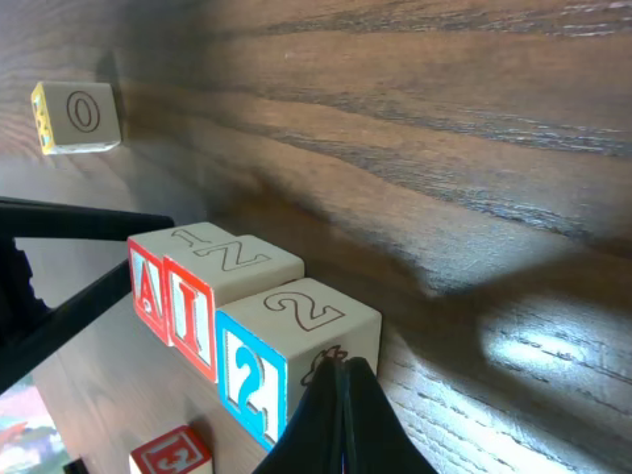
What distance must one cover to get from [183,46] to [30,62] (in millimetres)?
255

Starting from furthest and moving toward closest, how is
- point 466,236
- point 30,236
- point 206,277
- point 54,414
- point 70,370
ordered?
point 54,414, point 70,370, point 30,236, point 206,277, point 466,236

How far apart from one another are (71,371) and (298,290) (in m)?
0.462

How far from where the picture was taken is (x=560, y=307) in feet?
0.239

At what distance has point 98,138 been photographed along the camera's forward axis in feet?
0.692

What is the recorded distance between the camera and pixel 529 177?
0.072m

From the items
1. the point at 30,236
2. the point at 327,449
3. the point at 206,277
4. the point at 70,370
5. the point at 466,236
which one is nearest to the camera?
the point at 327,449

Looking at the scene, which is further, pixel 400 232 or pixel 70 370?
pixel 70 370

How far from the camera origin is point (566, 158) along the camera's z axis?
0.067 m

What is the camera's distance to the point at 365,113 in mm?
97

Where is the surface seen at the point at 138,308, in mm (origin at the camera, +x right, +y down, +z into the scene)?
(-62, 25, 154)

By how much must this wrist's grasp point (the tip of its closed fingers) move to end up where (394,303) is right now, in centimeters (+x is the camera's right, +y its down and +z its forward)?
(1.4, -1.8, 0.7)

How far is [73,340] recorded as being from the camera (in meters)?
0.431

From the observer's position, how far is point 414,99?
87 mm

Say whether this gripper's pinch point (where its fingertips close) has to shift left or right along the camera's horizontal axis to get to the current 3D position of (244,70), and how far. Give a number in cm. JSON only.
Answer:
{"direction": "left", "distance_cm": 2.6}

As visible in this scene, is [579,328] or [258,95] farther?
[258,95]

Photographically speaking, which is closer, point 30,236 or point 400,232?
point 400,232

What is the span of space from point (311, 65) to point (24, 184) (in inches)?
18.60

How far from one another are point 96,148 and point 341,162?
161mm

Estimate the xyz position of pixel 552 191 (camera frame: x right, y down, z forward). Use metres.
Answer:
(0.040, -0.008, 0.070)

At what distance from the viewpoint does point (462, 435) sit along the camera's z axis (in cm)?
9.5

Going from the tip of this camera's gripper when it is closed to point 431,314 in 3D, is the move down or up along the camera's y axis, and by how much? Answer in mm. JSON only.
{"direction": "up", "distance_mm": 17}

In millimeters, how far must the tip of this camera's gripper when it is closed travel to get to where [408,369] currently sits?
20

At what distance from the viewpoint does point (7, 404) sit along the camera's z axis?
3.453 feet

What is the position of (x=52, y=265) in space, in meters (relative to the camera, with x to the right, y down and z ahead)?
(-0.263, 0.028, 0.437)
